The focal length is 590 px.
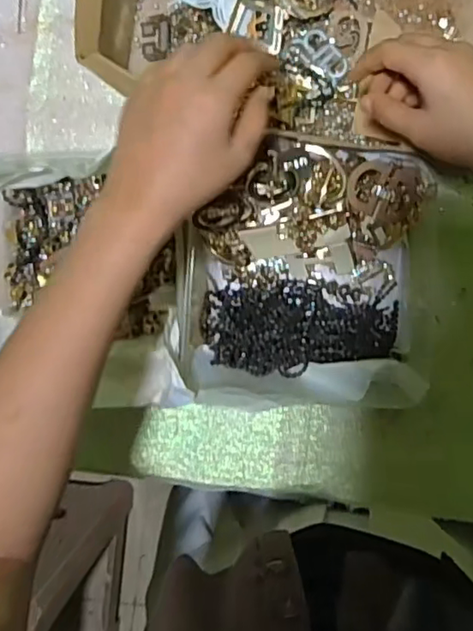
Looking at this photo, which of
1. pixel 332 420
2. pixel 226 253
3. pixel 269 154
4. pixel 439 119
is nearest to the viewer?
pixel 439 119

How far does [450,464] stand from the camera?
20.61 inches

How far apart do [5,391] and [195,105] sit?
18.2 centimetres

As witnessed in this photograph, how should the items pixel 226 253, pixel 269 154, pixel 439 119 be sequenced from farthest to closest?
pixel 226 253, pixel 269 154, pixel 439 119

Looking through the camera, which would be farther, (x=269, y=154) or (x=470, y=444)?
(x=470, y=444)

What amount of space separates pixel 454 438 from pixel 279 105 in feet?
1.075

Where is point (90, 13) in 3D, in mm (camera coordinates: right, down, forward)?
(-106, -217, 411)

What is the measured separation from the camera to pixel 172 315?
46.3 centimetres

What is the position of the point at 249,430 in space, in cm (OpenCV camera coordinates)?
(1.4, 10.1, 55.3)

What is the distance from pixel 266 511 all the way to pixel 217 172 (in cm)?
35.7

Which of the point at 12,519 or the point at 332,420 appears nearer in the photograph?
the point at 12,519

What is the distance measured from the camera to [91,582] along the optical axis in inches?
52.98

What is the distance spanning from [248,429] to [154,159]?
11.79 inches

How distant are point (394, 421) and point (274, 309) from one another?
0.150 metres

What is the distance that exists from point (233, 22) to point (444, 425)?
1.283ft

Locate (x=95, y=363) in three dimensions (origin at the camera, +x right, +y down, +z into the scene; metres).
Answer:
(-0.075, 0.024, 0.337)

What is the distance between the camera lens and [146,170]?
32.7cm

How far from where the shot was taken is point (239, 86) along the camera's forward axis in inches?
12.98

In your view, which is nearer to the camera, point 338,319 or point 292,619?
point 292,619

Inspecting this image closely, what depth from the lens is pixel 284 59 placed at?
47.3cm

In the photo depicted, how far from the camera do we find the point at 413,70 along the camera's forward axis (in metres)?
0.316

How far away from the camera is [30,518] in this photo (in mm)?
325

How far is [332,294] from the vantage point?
520 mm
